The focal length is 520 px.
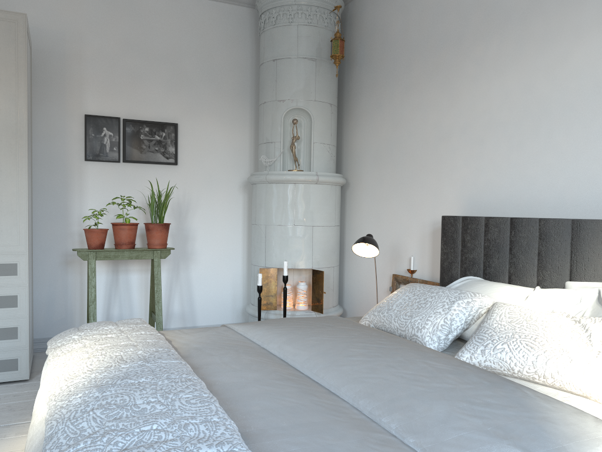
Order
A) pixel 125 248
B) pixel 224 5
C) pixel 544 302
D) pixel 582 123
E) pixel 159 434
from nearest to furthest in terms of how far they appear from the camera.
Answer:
pixel 159 434 → pixel 544 302 → pixel 582 123 → pixel 125 248 → pixel 224 5

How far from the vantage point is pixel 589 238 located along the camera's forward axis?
215 cm

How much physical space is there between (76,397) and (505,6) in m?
2.72

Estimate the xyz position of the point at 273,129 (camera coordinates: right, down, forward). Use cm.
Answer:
(-21, -80, 391)

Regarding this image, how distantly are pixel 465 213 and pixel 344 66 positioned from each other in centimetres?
189

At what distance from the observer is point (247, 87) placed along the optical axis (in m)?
4.40

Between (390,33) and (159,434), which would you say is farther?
(390,33)

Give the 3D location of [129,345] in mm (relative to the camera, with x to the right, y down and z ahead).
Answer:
(-564, 361, 1717)

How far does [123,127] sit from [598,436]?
12.0 feet

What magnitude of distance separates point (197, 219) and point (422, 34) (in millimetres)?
2206

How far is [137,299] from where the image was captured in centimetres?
411

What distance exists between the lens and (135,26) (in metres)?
4.00

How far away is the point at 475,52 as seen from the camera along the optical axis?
9.69ft

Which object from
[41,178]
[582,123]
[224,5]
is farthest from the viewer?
[224,5]

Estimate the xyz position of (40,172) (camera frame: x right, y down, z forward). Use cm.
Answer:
(-189, -45, 378)

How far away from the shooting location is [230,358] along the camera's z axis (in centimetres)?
176

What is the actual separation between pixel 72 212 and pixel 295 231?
1665mm

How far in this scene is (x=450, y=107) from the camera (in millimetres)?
3151

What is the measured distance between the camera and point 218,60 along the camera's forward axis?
4.29m

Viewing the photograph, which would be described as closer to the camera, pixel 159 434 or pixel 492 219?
pixel 159 434

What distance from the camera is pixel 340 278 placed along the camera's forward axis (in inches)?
173

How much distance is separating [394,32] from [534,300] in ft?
7.73
